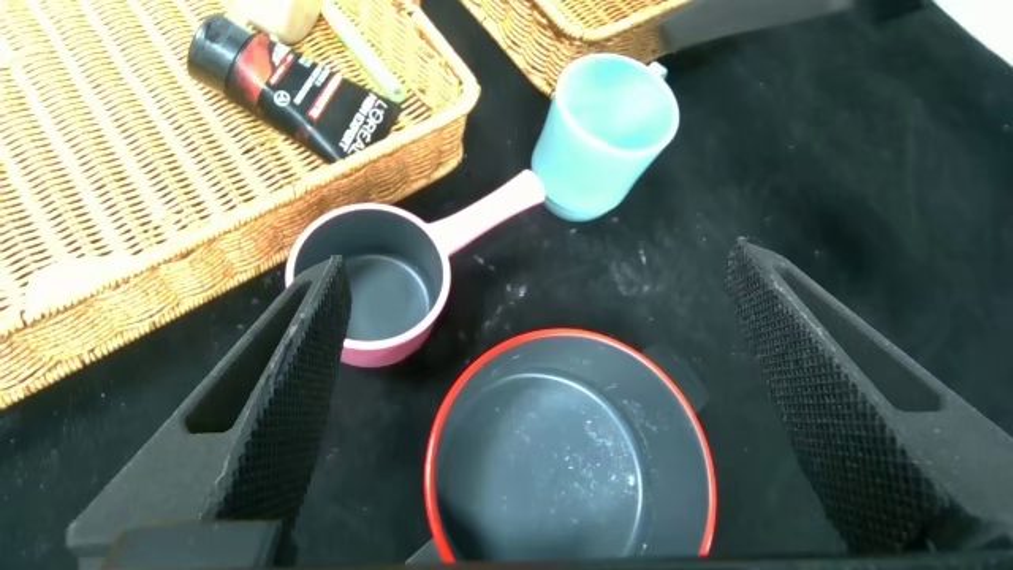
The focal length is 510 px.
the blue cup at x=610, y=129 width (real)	6.9 cm
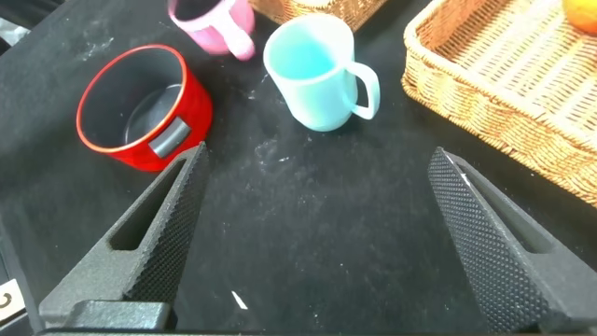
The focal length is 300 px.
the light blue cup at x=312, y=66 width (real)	6.9 cm
